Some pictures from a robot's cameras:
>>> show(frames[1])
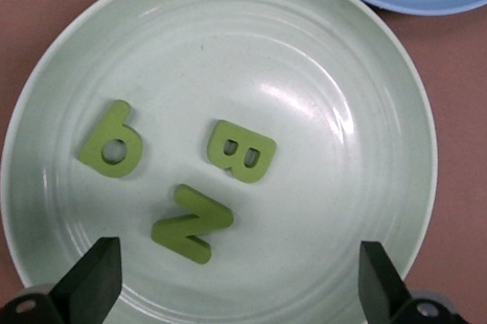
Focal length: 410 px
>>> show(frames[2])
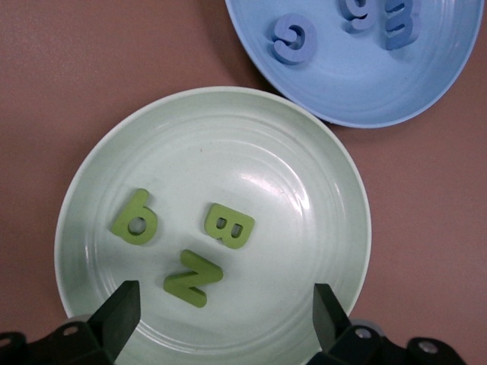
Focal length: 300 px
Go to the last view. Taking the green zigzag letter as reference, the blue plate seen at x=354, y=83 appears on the right side in the photo.
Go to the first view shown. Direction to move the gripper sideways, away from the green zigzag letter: right.
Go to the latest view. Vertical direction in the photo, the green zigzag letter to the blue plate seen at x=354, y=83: up.
